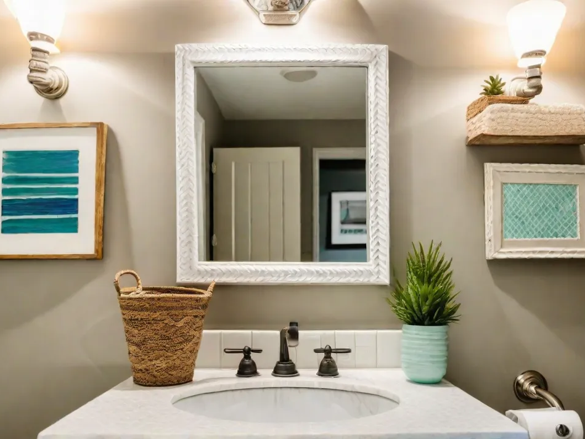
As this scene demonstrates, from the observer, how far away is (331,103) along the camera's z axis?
1.55 meters

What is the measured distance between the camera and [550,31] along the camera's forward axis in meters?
1.42

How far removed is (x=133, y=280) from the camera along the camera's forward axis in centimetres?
156

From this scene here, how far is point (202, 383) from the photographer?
1.34 meters

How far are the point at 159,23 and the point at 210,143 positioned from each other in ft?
1.32

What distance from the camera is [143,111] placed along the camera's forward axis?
157 cm

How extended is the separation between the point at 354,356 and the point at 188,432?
65cm

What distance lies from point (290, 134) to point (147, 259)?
560 mm

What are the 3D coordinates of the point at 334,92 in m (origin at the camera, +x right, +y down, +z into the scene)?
(0.12, -0.38, 1.55)

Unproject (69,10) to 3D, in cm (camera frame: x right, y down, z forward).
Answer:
(-67, -63, 158)

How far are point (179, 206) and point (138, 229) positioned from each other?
0.48 ft

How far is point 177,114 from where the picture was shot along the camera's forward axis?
5.06 feet

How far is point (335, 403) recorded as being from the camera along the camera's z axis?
52.3 inches

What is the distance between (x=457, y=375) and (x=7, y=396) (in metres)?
1.32

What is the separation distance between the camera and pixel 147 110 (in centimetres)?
157

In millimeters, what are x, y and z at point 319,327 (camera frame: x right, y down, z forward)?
(80, 316, 1539)

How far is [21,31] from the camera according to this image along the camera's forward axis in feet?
5.22

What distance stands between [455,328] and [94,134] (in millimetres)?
1206
